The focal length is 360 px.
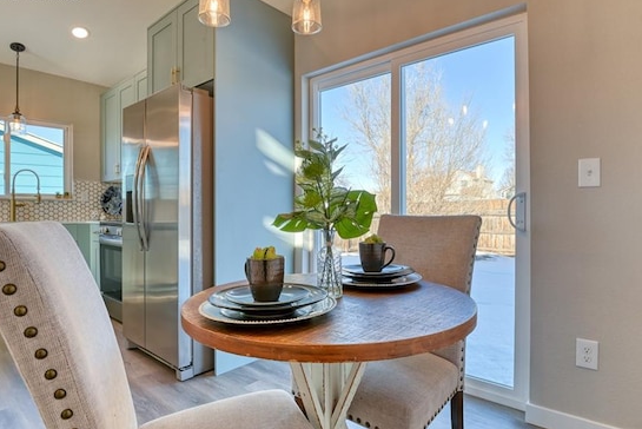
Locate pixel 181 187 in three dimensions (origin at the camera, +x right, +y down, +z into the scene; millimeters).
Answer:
(-875, -167, 2209)

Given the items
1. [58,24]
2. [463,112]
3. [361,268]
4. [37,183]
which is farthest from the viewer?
[37,183]

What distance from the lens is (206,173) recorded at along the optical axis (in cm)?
235

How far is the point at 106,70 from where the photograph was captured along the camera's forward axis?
396cm

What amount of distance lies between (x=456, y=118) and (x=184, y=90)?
1704 mm

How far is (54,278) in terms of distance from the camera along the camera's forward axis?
23.1 inches

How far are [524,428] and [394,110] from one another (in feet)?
6.23

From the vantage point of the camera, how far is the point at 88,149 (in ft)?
13.9

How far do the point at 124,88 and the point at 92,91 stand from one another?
0.67m

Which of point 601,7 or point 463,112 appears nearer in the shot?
point 601,7

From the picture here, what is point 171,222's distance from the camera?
88.5 inches

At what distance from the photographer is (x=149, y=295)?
244 cm

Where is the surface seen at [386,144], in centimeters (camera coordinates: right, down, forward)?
(45, -48, 245)

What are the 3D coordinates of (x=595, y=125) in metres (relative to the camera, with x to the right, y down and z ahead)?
(1.24, -0.40, 1.63)

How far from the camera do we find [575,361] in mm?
1680

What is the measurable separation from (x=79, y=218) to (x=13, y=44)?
1.88 metres

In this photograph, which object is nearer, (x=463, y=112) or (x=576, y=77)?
(x=576, y=77)

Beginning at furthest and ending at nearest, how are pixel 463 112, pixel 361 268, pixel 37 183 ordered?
1. pixel 37 183
2. pixel 463 112
3. pixel 361 268

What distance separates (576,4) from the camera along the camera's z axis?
166 centimetres

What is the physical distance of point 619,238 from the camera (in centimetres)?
158

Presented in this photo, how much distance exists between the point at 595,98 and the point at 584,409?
1409mm

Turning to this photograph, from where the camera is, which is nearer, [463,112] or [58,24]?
[463,112]

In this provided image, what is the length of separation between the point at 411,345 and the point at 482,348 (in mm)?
1660
